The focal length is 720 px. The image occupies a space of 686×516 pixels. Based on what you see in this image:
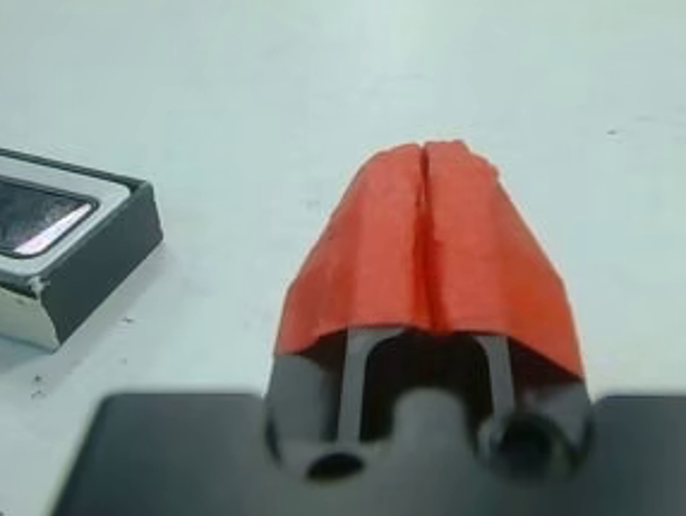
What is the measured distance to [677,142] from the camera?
0.280 meters

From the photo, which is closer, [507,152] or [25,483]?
[25,483]

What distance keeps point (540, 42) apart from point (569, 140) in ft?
0.349

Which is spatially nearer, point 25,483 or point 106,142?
point 25,483

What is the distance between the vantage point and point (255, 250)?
8.96 inches

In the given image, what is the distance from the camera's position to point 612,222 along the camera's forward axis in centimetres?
23.6

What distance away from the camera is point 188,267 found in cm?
22.1

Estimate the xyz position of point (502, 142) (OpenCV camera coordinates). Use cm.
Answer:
(6.4, -4.6, 28.1)

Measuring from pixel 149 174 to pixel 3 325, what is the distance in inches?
3.32

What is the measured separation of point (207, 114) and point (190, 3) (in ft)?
0.442

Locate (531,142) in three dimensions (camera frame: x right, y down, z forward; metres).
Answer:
(0.076, -0.046, 0.281)

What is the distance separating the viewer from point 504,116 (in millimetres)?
299

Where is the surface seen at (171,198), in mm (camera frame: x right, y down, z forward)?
(-58, -21, 251)

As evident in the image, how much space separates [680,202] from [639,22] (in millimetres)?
190

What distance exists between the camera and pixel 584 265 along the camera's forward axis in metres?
0.219

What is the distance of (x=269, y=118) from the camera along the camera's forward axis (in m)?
0.296

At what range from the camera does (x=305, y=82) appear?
1.058ft

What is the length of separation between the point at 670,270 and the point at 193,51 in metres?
0.243

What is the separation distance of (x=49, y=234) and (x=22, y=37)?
20.8 centimetres

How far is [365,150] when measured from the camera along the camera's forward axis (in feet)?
0.905
